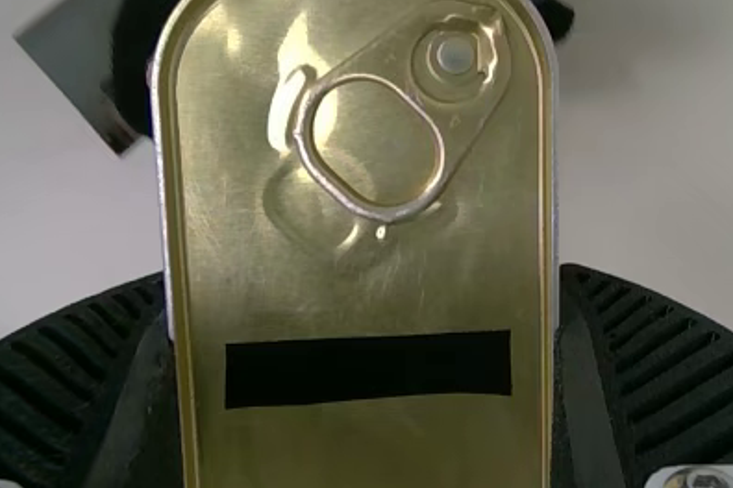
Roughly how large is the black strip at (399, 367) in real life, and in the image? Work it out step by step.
Actual span ≈ 4.0 cm
Edges: (227, 376), (510, 362)
Apparent span = √((510 − 227)² + (376 − 362)²) = 283 px
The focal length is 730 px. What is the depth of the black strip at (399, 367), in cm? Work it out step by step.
Distance from the camera = focal length × actual span / apparent span = 730 × 4.0 / 283 = 10.3 cm
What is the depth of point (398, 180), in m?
0.102
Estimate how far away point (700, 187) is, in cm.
27.2
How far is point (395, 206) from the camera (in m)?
0.102
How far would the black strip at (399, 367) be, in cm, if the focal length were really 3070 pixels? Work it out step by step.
Distance from the camera = focal length × actual span / apparent span = 3070 × 4.0 / 283 = 43.4 cm
